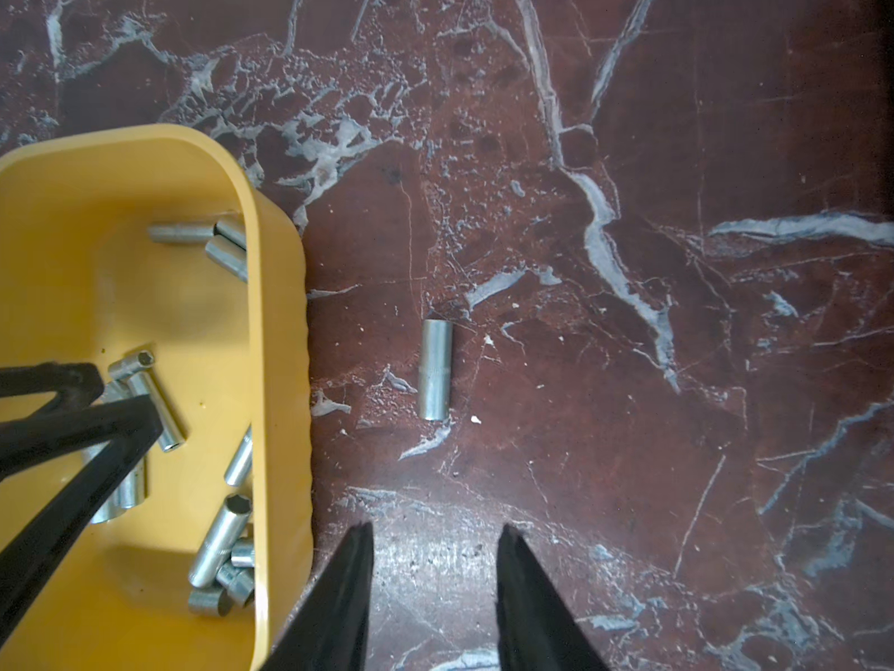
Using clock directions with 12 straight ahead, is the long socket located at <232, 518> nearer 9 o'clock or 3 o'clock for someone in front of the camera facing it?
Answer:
3 o'clock
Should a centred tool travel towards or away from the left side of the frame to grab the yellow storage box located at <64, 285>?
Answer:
towards
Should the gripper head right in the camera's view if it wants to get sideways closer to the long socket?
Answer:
no
